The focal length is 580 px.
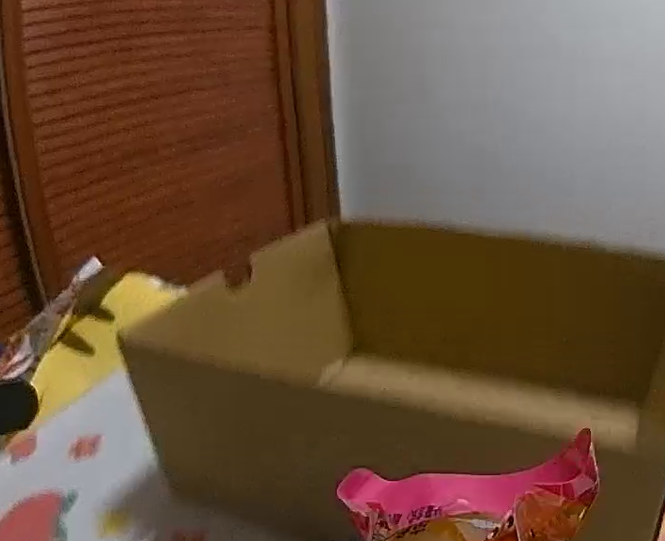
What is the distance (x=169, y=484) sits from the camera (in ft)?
1.198

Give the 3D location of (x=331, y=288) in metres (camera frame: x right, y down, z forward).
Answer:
(-0.001, 0.016, 0.500)

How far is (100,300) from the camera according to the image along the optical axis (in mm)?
850

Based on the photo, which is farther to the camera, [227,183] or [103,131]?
[227,183]

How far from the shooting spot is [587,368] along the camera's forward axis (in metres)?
0.406

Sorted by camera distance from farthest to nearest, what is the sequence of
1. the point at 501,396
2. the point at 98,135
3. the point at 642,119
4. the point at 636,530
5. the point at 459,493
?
the point at 642,119
the point at 98,135
the point at 501,396
the point at 636,530
the point at 459,493

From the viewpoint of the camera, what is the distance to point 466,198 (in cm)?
224.6

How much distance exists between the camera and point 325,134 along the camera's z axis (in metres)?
2.354

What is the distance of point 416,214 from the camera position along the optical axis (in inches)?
94.59

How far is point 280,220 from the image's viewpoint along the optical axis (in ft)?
4.610

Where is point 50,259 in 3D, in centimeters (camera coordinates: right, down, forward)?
(-47.4, -4.3, 89.2)

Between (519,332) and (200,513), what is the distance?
272mm

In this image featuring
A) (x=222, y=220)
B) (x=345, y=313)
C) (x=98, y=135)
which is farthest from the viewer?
(x=222, y=220)

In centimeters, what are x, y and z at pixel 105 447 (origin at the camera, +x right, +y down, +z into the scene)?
(-19.2, 13.2, 43.6)

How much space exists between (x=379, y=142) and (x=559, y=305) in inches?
80.73

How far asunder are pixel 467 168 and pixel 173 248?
140.4 centimetres

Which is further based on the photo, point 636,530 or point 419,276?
point 419,276

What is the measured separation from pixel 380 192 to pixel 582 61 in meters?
0.999

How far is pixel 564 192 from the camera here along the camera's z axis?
201.3cm

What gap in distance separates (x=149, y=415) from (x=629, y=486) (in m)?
0.275

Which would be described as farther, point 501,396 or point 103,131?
point 103,131

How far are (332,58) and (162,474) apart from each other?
2243 mm

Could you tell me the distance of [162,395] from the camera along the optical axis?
0.319 metres
